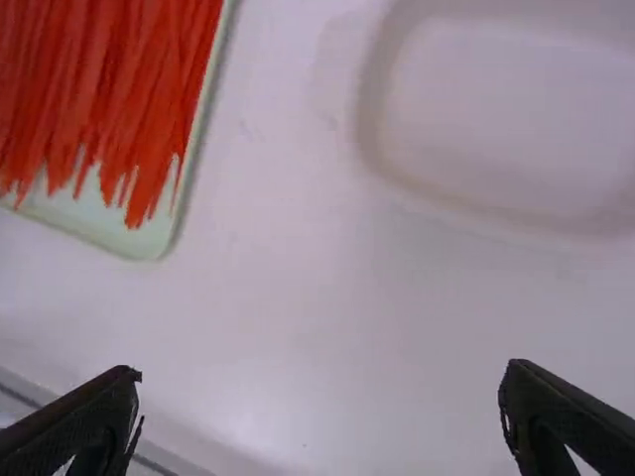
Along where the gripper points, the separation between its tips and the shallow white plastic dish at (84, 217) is 23.2cm.
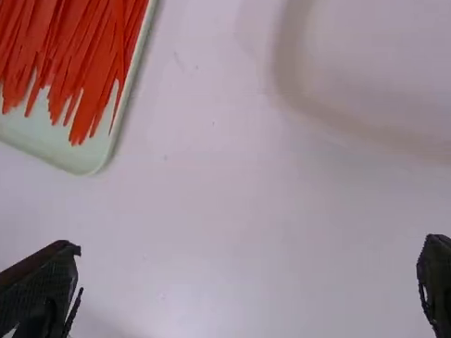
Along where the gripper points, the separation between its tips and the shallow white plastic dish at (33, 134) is 23.2cm.
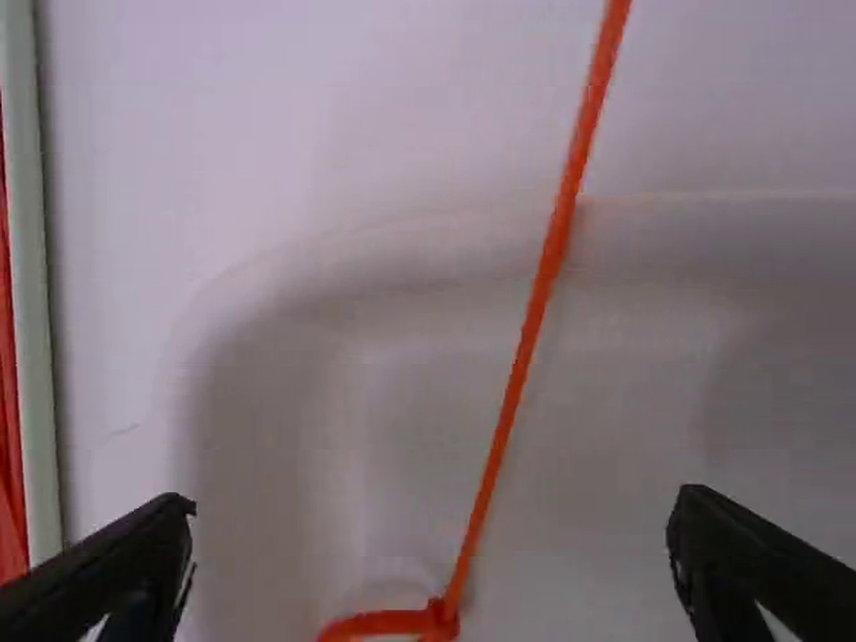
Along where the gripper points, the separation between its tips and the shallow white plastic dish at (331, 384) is 5.6cm.
